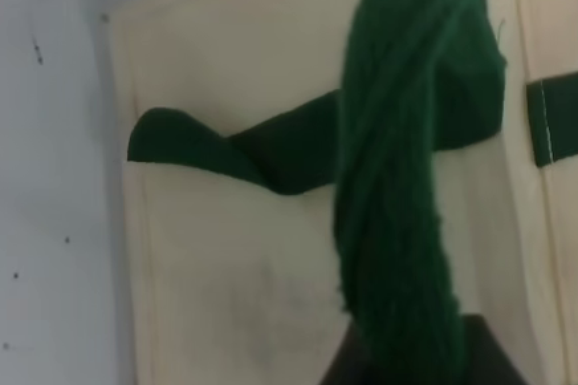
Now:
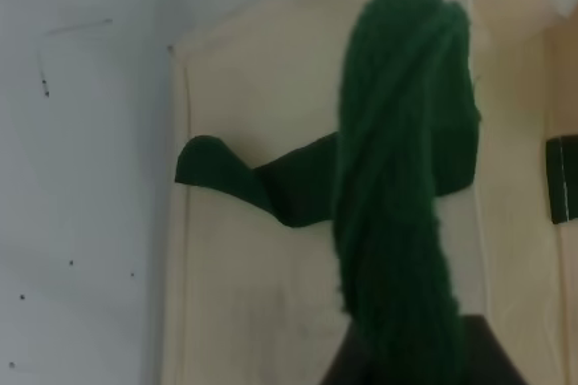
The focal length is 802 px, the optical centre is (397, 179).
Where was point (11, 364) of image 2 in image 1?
[7, 345]
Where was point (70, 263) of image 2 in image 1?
[66, 240]
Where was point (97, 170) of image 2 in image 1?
[93, 142]
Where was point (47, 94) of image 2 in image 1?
[40, 62]
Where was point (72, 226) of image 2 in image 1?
[67, 201]
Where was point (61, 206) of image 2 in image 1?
[56, 180]
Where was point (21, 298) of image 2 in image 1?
[16, 275]
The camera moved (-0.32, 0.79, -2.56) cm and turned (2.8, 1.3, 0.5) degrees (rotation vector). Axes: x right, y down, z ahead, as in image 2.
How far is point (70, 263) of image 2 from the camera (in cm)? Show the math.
Match in image 1: (66, 240)
Lens distortion: small
Corrected for the turn = (66, 240) rotated by (-2.8, -1.3, -0.5) degrees = (43, 283)
Disparity in x = 43 - 70 = -27 px
Pixels from centre = 43 - 397 = -354 px
Depth = (focal length * move right - pixels from centre * move ahead) / disparity = (802 * (-0.32) - (-354) * (-2.56)) / (-27) = (-256.64 - 906.24) / (-27) = -1162.88 / (-27) = 43.1 cm
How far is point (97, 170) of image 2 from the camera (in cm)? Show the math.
Match in image 1: (93, 142)
Lens distortion: small
Corrected for the turn = (93, 142) rotated by (-2.8, -1.3, -0.5) degrees = (72, 184)
Disparity in x = 72 - 97 = -25 px
Pixels from centre = 72 - 397 = -325 px
Depth = (focal length * move right - pixels from centre * move ahead) / disparity = (802 * (-0.32) - (-325) * (-2.56)) / (-25) = (-256.64 - 832) / (-25) = -1088.64 / (-25) = 43.5 cm
